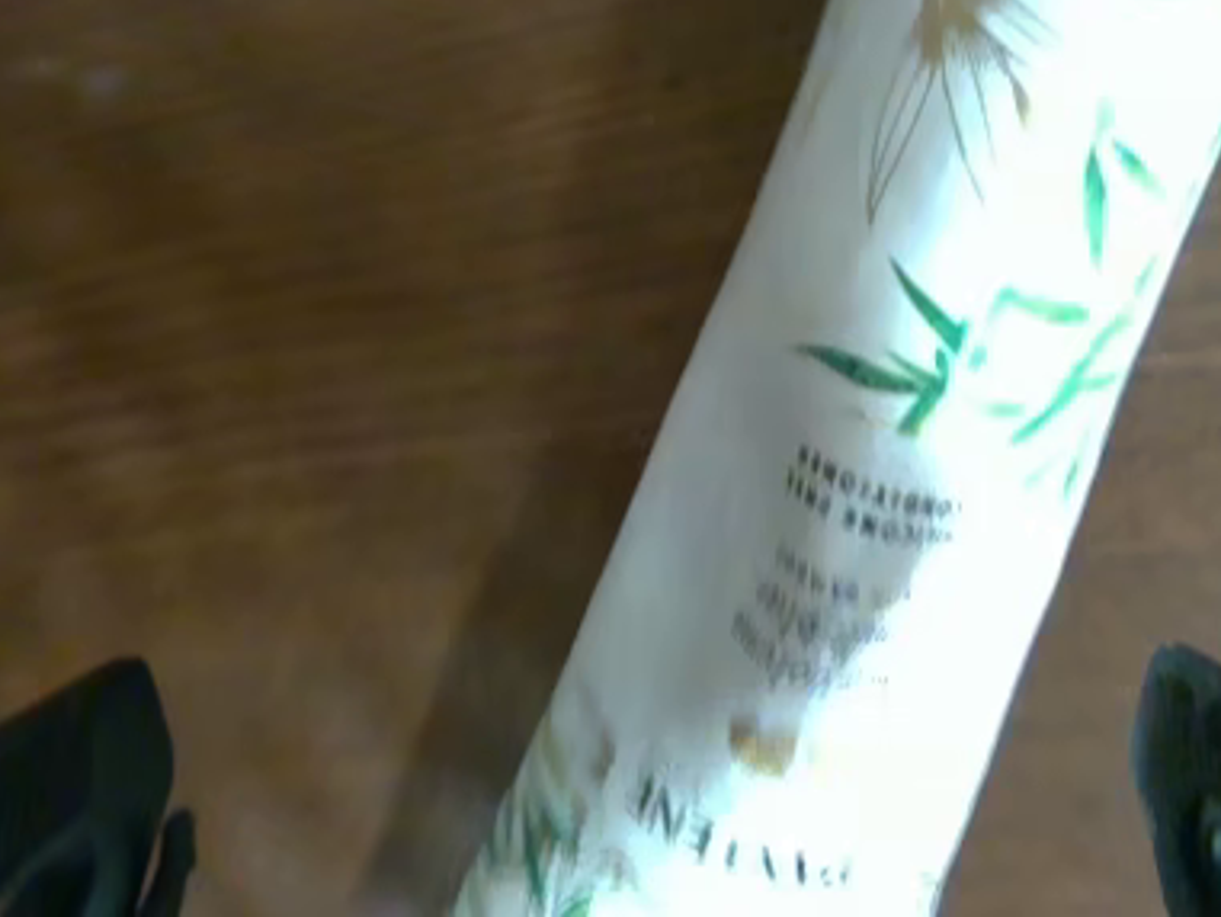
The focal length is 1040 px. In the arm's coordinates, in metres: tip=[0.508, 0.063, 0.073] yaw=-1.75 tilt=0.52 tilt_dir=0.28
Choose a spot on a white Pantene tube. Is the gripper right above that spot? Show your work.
White Pantene tube: at (905, 549)
Where the gripper would land: (768, 552)
Gap right in the image ≈ 0.022 m
Gap up in the image ≈ 0.011 m
Image right, in the arm's axes = (cos(yaw), sin(yaw)) = (cos(-1.75), sin(-1.75)) = (-0.178, -0.984)
Image up, in the arm's axes = (-sin(yaw), cos(yaw)) = (0.984, -0.178)
Move = gap right × image right + gap up × image up = 0.022 × (-0.178, -0.984) + 0.011 × (0.984, -0.178) = (0.007, -0.024) m
Goal = tip + move = (0.508, 0.063) + (0.007, -0.024) = (0.515, 0.039) m
Length of the move = √(0.007² + (-0.024)²) = 0.025 m
Lined up (within 0.02 m)? 0.025 ≥ 0.02, so no
